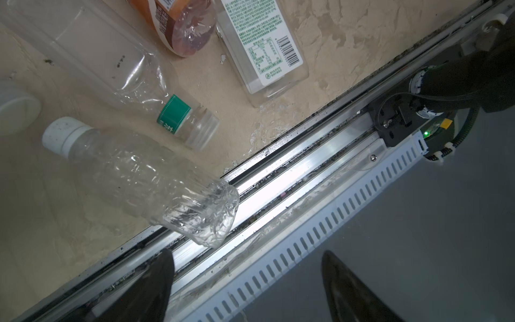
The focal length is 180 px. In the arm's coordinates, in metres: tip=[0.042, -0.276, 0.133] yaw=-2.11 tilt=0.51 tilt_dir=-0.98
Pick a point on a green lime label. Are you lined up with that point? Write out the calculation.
Green lime label: at (176, 110)
Where the gripper would land: (227, 215)
Error right in the picture ≈ -0.044 m
Error up in the picture ≈ 0.089 m
Picture right, in the arm's axes = (cos(yaw), sin(yaw)) = (cos(-2.11), sin(-2.11)) = (-0.513, -0.858)
Picture up, in the arm's axes = (-sin(yaw), cos(yaw)) = (0.858, -0.513)
Move = error right × picture right + error up × picture up = -0.044 × (-0.513, -0.858) + 0.089 × (0.858, -0.513) = (0.099, -0.008) m
New position = tip + move = (0.042, -0.276) + (0.099, -0.008) = (0.141, -0.284) m
Distance to move = √(0.099² + (-0.008)²) = 0.099 m
Lined up (within 0.02 m)? 0.099 ≥ 0.02, so no
